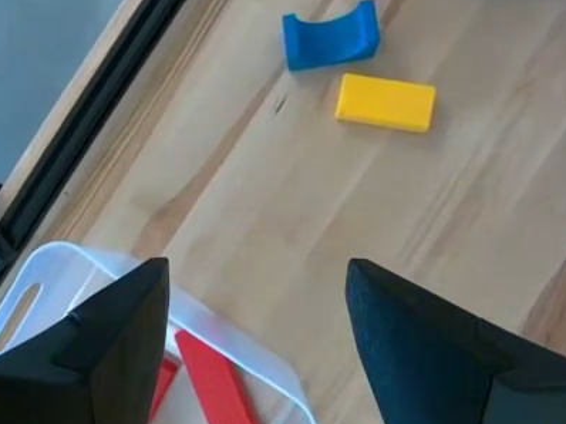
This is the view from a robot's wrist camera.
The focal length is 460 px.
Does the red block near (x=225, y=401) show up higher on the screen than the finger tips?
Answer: No
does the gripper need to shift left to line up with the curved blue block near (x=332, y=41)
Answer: No
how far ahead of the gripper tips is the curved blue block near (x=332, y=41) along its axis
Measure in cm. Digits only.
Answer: 25
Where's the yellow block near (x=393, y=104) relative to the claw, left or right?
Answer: right
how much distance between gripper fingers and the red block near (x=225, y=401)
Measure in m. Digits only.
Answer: 0.24
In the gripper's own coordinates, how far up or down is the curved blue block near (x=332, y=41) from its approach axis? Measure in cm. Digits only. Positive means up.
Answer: 5
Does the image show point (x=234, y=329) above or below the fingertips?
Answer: Below
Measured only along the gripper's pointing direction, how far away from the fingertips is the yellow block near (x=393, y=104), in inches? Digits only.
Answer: 8
